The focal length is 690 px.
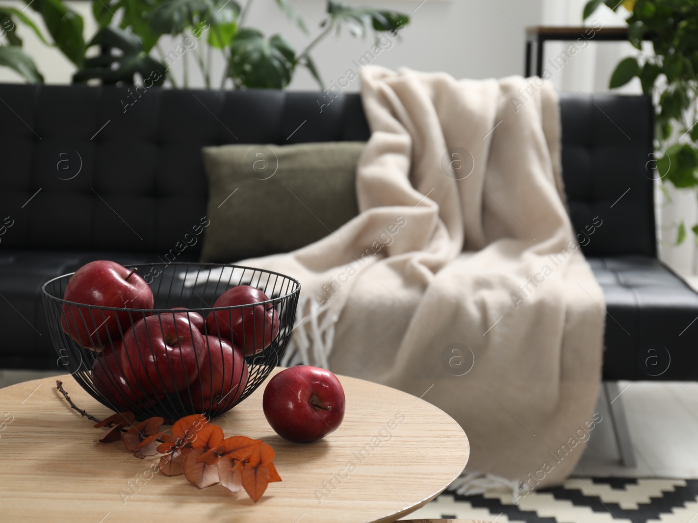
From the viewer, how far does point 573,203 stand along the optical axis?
6.10 ft

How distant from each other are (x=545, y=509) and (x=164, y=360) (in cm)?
94

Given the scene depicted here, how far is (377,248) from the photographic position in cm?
169

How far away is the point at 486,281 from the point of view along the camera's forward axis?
145 centimetres

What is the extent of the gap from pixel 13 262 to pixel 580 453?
1339 millimetres

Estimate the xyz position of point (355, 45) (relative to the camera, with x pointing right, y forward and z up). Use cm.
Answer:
(3, 327, 101)

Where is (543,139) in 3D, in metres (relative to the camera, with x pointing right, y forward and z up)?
(0.51, 1.82, 0.32)

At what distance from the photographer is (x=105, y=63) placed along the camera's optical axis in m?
2.20

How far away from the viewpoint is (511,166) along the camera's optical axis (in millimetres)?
1806

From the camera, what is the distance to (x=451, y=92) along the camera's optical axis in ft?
6.14

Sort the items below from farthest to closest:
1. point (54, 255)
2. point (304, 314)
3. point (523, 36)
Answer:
point (523, 36) → point (54, 255) → point (304, 314)

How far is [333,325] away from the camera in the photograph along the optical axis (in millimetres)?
1434

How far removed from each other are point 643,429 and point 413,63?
2.11 m

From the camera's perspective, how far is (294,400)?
639mm

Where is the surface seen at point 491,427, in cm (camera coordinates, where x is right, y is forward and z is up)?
(29, 142, -34)

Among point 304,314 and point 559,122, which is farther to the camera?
point 559,122

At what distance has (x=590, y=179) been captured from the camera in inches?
73.6

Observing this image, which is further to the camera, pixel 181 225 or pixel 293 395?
pixel 181 225

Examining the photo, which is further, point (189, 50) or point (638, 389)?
point (189, 50)

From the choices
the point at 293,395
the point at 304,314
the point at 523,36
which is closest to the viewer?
the point at 293,395

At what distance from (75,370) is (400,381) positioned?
84cm

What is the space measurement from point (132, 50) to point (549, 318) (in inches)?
62.0

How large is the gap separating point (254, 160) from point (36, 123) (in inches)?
25.1
